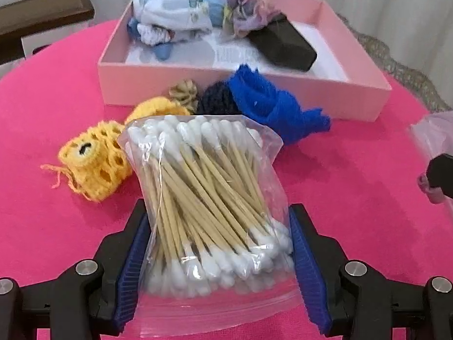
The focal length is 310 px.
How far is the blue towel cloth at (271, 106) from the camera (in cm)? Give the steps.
True size: about 8.9 cm
Edge pixels: (227, 80), (313, 132)
Apparent size = sqrt((313 - 227)^2 + (132 - 80)^2) = 100 px
Distance from the camera = focal length * true size / apparent size = 310 * 8.9 / 100 = 27.6 cm
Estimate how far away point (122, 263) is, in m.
0.079
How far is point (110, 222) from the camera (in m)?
0.217
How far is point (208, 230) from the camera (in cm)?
10.7
